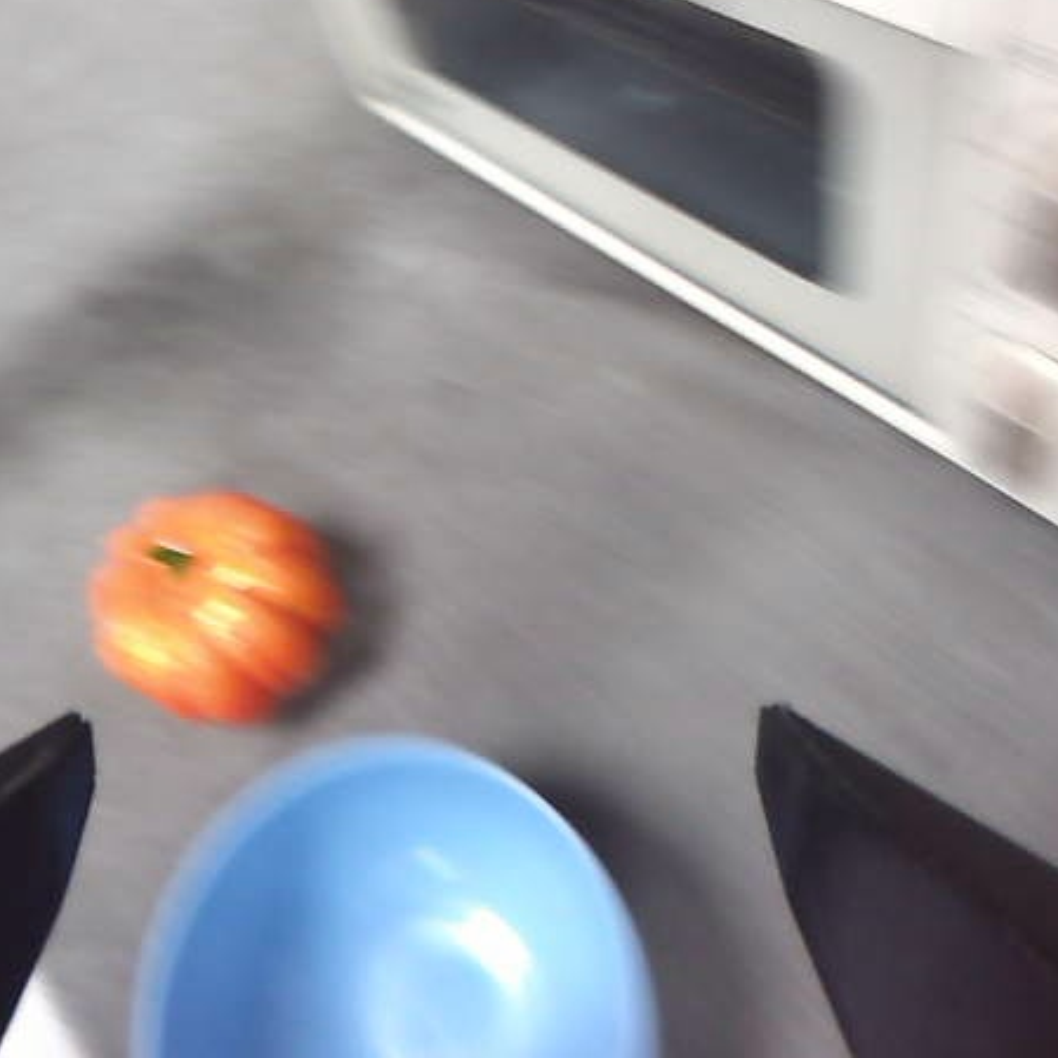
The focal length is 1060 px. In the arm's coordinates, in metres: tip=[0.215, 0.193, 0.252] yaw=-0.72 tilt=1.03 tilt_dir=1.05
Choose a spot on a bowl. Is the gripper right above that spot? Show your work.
Bowl: pixel (394, 917)
Where the gripper would land: (639, 1021)
Error right in the image ≈ -0.079 m
Error up in the image ≈ 0.040 m
Image right, in the arm's axes = (cos(yaw), sin(yaw)) = (cos(-0.72), sin(-0.72)) = (0.752, -0.659)
Image up, in the arm's axes = (-sin(yaw), cos(yaw)) = (0.659, 0.752)
Move = error right * image right + error up * image up = -0.079 * (0.752, -0.659) + 0.040 * (0.659, 0.752) = (-0.033, 0.082) m
New position = tip + move = (0.215, 0.193) + (-0.033, 0.082) = (0.182, 0.275) m
Distance to move = sqrt((-0.033)^2 + 0.082^2) = 0.088 m
Lined up (within 0.02 m)? 0.088 >= 0.02, so no
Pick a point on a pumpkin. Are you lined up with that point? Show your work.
Pumpkin: pixel (217, 602)
Where the gripper would land: (639, 1021)
Error right in the image ≈ -0.127 m
Error up in the image ≈ 0.133 m
Image right, in the arm's axes = (cos(yaw), sin(yaw)) = (cos(-0.72), sin(-0.72)) = (0.752, -0.659)
Image up, in the arm's axes = (-sin(yaw), cos(yaw)) = (0.659, 0.752)
Move = error right * image right + error up * image up = -0.127 * (0.752, -0.659) + 0.133 * (0.659, 0.752) = (-0.008, 0.184) m
New position = tip + move = (0.215, 0.193) + (-0.008, 0.184) = (0.207, 0.377) m
Distance to move = sqrt((-0.008)^2 + 0.184^2) = 0.184 m
Lined up (within 0.02 m)? 0.184 >= 0.02, so no
